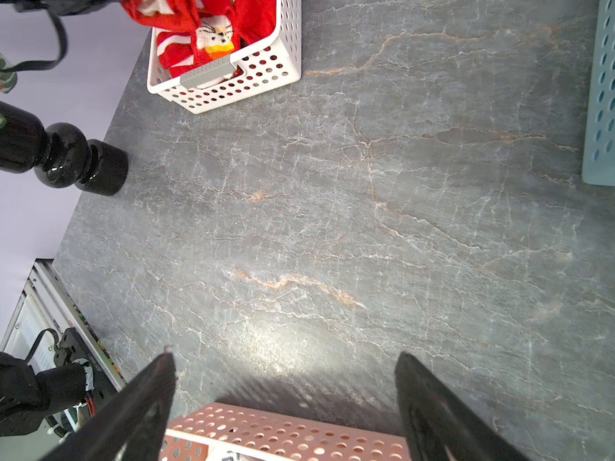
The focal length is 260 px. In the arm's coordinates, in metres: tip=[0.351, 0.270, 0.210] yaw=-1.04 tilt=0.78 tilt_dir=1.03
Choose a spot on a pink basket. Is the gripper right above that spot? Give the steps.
Pink basket: pixel (261, 434)
Where the gripper would land: (364, 313)
Error right in the image ≈ -0.092 m
Error up in the image ≈ -0.104 m
Image right, in the arm's axes = (cos(yaw), sin(yaw)) = (cos(-1.04), sin(-1.04)) = (0.506, -0.862)
Image up, in the arm's axes = (-sin(yaw), cos(yaw)) = (0.862, 0.506)
Move = error right × image right + error up × image up = -0.092 × (0.506, -0.862) + (-0.104) × (0.862, 0.506) = (-0.136, 0.027) m
New position = tip + move = (0.351, 0.270) + (-0.136, 0.027) = (0.215, 0.297) m
Length of the move = √((-0.136)² + 0.027²) = 0.139 m
Lined up (within 0.02 m)? 0.139 ≥ 0.02, so no
